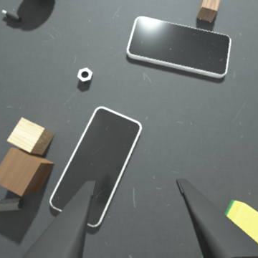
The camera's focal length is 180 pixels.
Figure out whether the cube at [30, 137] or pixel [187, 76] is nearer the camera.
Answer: cube at [30, 137]
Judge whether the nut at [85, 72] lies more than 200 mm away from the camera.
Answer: yes
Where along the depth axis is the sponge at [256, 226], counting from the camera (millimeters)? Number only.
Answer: 211
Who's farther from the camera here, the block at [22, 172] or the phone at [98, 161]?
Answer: phone
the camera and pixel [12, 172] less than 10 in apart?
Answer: yes
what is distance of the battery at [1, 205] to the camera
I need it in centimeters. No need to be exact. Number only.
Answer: 22
